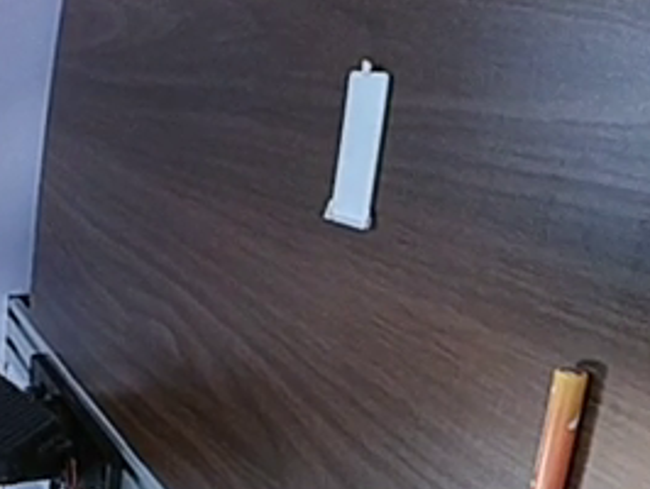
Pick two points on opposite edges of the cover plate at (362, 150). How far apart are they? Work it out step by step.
Actual size ≈ 6.4 cm
Edges: (346, 225), (374, 68)
Size in pixels = √((374 - 346)² + (225 - 68)²) = 159 px
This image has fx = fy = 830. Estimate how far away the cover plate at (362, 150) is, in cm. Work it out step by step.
Depth = focal length · actual size / size in pixels = 830 · 6.4 / 159 = 33.4 cm
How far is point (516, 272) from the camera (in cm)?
26.3
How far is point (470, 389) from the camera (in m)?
0.28
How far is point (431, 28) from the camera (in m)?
0.28
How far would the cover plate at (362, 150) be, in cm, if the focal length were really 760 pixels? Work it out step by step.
Depth = focal length · actual size / size in pixels = 760 · 6.4 / 159 = 30.6 cm
